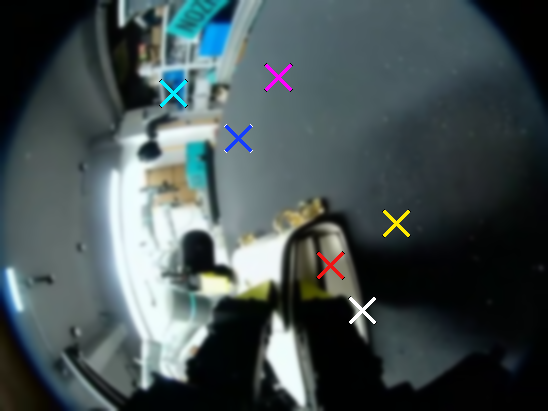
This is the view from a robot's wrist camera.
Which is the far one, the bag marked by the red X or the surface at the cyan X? the surface at the cyan X
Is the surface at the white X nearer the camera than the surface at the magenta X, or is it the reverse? the surface at the white X
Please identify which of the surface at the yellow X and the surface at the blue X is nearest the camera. the surface at the yellow X
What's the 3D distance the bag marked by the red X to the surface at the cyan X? 4017 millimeters
